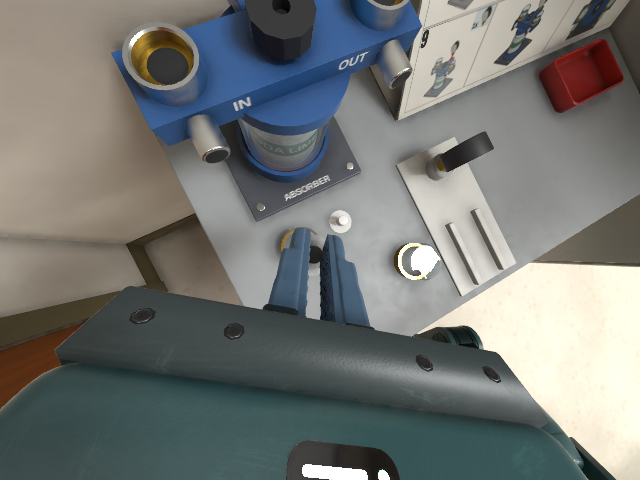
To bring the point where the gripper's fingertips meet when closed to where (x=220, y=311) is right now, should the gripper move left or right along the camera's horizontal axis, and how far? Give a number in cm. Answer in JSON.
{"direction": "left", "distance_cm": 2.3}

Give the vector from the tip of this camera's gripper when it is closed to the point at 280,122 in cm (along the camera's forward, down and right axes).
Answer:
(0.9, -8.6, -2.5)

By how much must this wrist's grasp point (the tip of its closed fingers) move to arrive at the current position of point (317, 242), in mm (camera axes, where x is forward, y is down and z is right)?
(12, -1, 1)

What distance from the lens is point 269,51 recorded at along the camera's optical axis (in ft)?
0.450

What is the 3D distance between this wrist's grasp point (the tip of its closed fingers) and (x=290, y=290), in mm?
64

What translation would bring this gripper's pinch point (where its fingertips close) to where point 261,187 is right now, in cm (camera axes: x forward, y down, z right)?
(12.7, -6.7, -6.8)

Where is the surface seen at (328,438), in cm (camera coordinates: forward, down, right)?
(4.1, 3.5, 0.2)

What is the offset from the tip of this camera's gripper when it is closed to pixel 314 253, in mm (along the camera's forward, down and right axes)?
(-4, 6, -1)

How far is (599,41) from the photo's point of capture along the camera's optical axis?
35.0 cm

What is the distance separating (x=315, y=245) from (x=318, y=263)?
1.3cm

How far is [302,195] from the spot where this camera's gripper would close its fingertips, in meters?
0.147

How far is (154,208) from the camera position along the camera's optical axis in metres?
0.726

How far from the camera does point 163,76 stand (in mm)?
130

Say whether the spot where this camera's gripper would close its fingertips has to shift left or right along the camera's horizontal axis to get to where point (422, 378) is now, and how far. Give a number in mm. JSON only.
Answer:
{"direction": "right", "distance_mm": 29}

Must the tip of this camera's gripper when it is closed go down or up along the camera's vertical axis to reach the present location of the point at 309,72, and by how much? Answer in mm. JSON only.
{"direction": "up", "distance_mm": 115}

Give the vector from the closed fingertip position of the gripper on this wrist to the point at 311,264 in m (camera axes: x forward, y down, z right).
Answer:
(0.010, 0.014, -0.003)

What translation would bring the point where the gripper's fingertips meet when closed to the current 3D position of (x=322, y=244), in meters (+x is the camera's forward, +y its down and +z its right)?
(0.012, 0.000, 0.005)

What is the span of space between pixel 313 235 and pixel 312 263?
0.024 m

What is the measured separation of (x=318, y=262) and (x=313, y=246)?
19mm

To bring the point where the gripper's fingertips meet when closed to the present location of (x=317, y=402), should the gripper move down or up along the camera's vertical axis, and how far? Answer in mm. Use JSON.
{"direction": "down", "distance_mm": 30}
